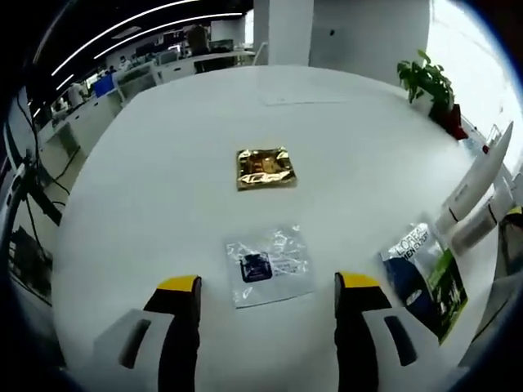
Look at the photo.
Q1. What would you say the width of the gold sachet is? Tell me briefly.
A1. About 6.4 cm, judging by the image.

